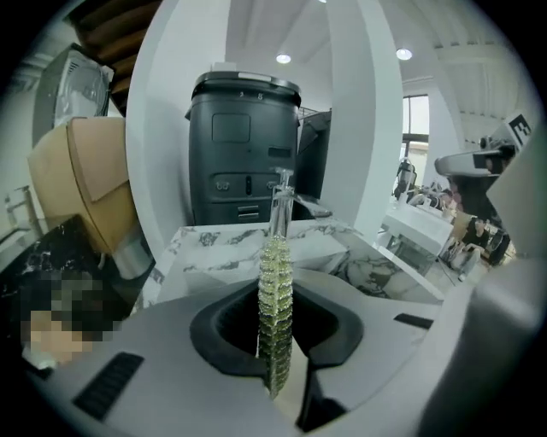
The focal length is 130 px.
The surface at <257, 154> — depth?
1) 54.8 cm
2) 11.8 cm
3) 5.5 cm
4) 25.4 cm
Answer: 1) 54.8 cm
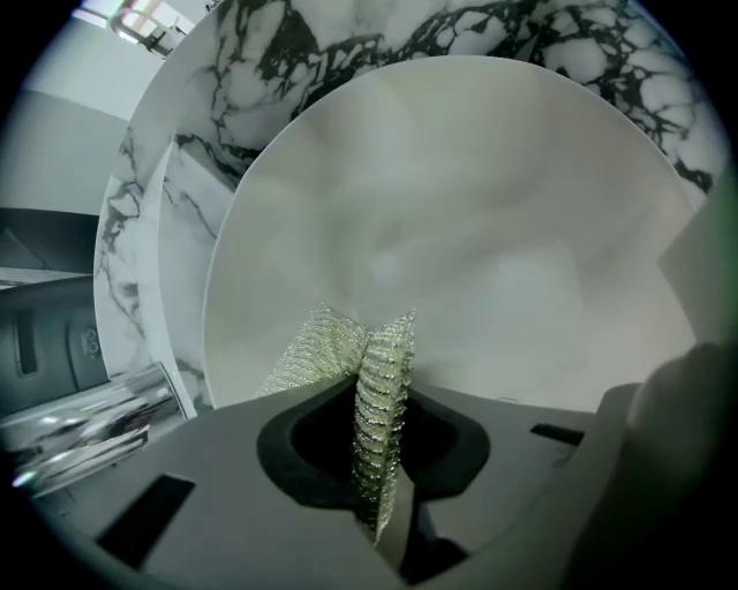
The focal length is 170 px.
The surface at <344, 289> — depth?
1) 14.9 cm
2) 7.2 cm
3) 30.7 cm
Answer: 1) 14.9 cm
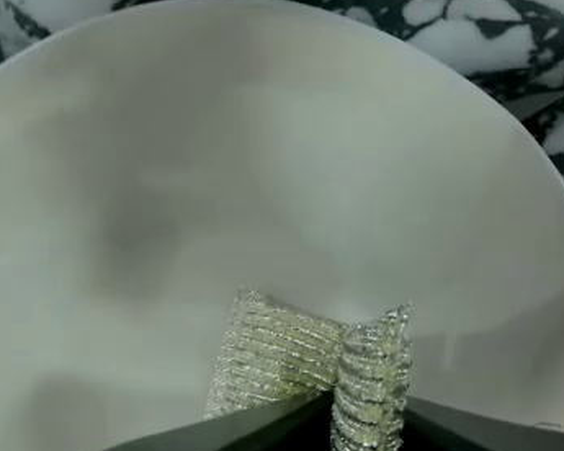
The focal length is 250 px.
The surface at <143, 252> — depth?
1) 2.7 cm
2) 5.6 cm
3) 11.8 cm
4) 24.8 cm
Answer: 3) 11.8 cm
